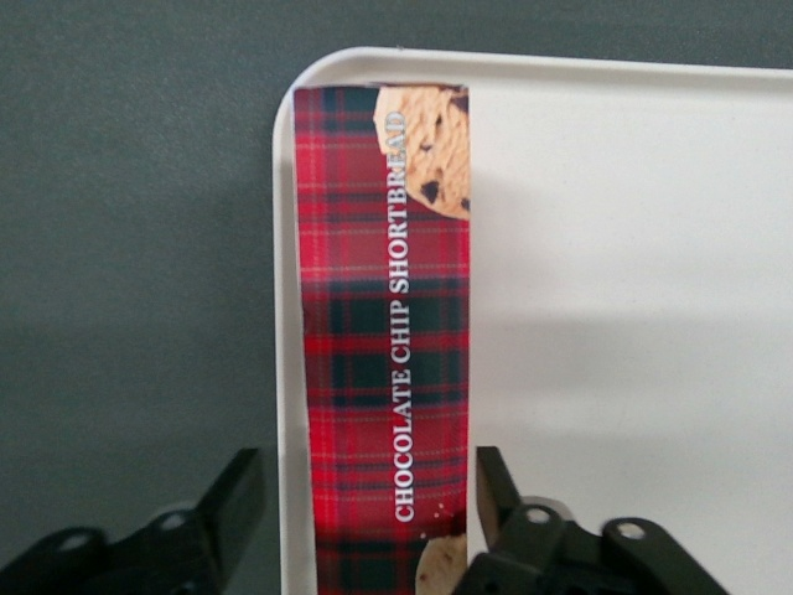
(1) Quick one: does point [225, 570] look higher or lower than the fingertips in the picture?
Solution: Lower
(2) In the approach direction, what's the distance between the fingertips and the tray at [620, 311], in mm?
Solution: Approx. 50 mm
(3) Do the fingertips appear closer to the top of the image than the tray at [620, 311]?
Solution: No
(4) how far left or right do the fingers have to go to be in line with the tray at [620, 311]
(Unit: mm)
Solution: Right by 107 mm
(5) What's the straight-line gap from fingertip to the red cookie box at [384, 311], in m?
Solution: Approx. 0.065 m
